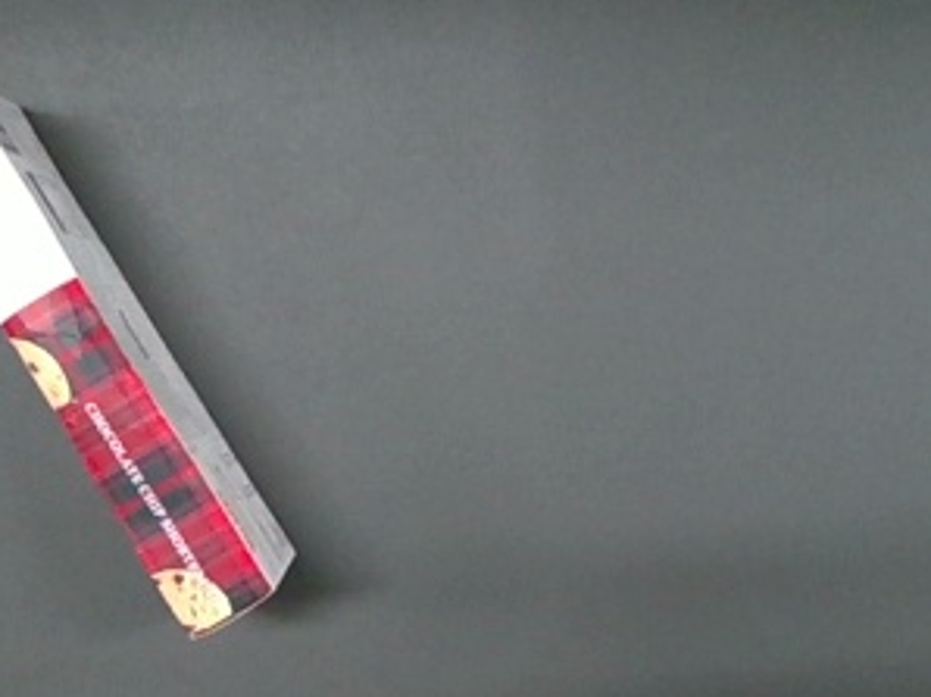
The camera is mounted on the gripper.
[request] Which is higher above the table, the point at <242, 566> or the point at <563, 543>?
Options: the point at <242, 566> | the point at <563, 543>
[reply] the point at <242, 566>
